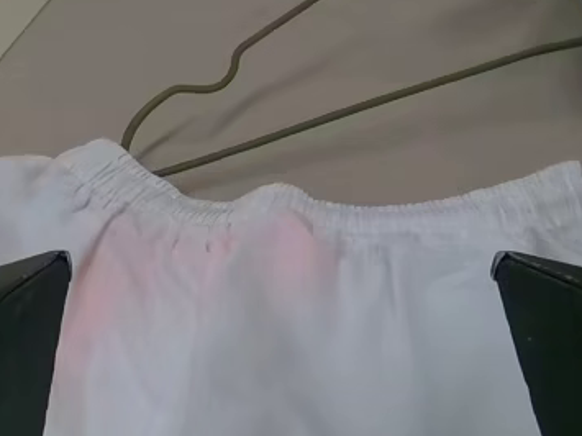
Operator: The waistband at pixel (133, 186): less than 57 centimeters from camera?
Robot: Yes
